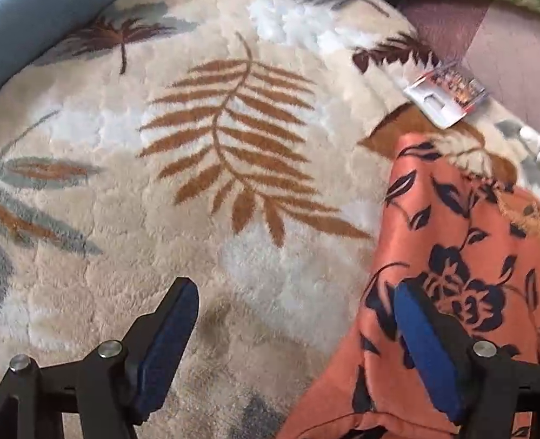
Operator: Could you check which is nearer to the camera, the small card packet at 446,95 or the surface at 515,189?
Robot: surface at 515,189
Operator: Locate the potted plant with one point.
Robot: No potted plant in view
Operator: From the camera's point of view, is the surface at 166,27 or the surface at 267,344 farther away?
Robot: surface at 166,27
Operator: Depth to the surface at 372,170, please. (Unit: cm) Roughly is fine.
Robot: 22
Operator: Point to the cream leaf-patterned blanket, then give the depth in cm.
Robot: 165,149, 19 cm
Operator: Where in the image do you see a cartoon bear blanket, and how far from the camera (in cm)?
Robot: No cartoon bear blanket in this image
